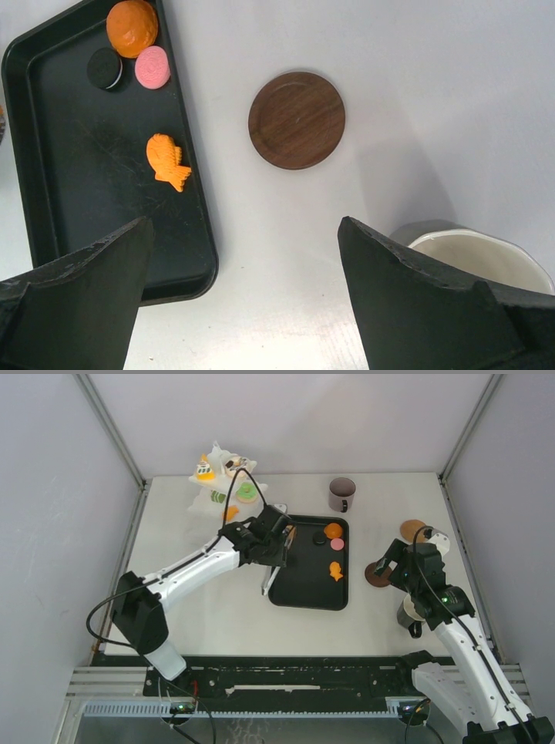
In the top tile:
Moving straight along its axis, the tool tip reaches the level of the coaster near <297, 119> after 16 centimeters.
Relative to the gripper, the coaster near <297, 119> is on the right.
